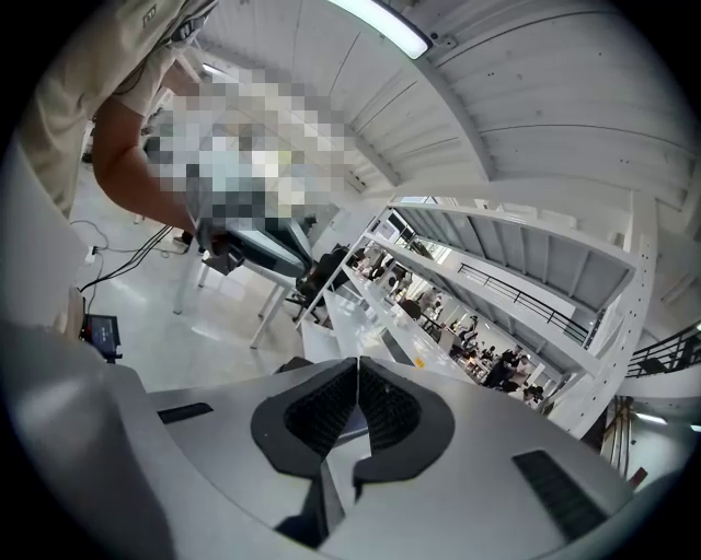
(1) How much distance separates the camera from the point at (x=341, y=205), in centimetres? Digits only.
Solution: 452.2
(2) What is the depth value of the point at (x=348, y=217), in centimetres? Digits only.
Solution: 475.4
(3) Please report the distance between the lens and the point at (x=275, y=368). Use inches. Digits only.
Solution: 50.7
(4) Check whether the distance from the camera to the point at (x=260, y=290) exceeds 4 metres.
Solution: no
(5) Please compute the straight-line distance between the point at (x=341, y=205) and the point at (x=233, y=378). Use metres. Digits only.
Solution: 4.623
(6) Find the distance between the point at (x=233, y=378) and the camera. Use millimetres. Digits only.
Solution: 949
